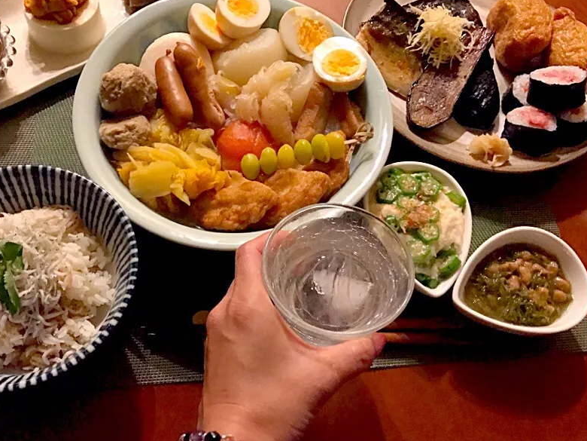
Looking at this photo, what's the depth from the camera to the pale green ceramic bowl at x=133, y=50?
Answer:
Approximately 61.3 centimetres.
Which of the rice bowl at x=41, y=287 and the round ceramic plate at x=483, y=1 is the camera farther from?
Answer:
The round ceramic plate.
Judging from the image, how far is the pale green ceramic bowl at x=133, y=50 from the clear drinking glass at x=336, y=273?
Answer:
Approximately 27.1 centimetres.
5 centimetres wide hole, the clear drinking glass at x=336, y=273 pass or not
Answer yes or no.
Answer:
No.
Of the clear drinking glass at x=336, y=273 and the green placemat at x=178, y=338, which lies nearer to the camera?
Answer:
The clear drinking glass.
